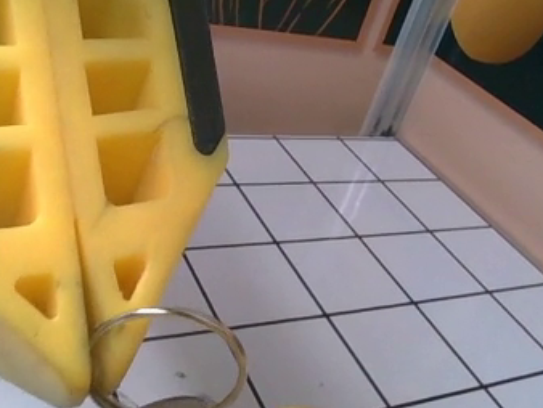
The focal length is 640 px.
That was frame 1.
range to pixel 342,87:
91.7 cm
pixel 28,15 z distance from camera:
8.3 cm
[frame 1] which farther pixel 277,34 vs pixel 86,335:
pixel 277,34
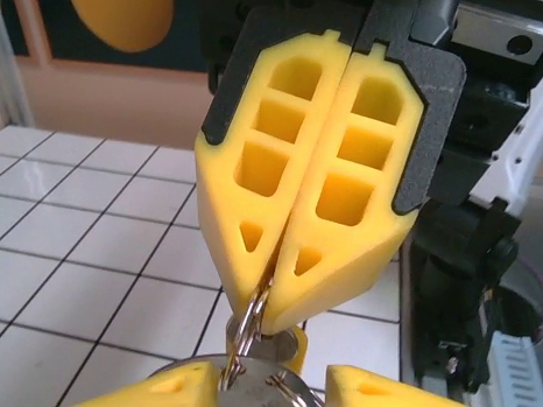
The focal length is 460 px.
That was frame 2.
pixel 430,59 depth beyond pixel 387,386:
2.8 cm
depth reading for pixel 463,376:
43.1 cm
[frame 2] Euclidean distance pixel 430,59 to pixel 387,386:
7.2 cm
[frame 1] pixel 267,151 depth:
77.3 cm
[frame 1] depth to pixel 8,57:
8.1 cm
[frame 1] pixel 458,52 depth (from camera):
87.2 cm
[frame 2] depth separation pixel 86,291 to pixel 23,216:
10.5 cm
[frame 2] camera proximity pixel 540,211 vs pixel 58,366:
pixel 58,366
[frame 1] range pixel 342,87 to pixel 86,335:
86.5 cm
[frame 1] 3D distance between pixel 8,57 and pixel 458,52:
86.1 cm
